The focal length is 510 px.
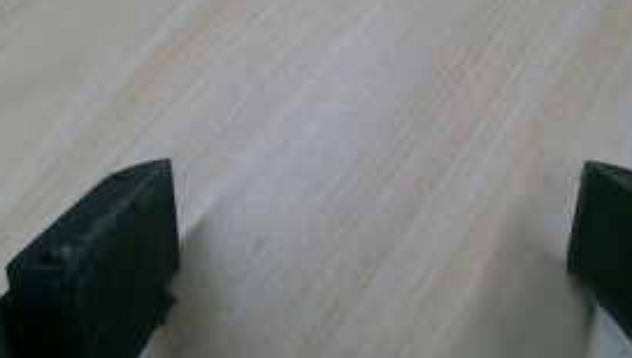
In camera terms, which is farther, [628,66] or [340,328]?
[628,66]

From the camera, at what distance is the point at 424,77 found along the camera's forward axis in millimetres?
125

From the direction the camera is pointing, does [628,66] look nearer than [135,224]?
No

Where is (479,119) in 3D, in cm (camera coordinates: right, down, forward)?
(3.9, -1.4, 12.0)

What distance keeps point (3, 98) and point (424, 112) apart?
102mm

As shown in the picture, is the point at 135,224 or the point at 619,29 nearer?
the point at 135,224

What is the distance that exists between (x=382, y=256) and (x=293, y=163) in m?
0.029

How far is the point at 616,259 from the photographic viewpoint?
79 mm

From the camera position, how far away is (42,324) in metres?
0.062

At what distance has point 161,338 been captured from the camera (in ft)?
0.326

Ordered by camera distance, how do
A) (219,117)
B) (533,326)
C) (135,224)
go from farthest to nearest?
1. (219,117)
2. (533,326)
3. (135,224)

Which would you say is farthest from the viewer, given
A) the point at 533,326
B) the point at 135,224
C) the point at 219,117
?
the point at 219,117

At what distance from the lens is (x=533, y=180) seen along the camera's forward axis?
0.113 metres

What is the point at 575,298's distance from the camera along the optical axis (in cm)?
10.1

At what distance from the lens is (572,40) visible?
130 millimetres

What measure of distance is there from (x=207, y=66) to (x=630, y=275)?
0.101m

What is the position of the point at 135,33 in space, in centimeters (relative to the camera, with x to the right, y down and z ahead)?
(-4.7, -3.8, 13.2)

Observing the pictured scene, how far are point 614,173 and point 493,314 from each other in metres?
0.037

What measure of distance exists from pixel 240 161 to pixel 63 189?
0.129ft

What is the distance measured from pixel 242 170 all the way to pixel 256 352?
3.9 cm

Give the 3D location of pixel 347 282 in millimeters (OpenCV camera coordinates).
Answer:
(6, 21, 103)

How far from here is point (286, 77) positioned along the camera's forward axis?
0.412ft

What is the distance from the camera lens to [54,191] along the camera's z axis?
11.3cm
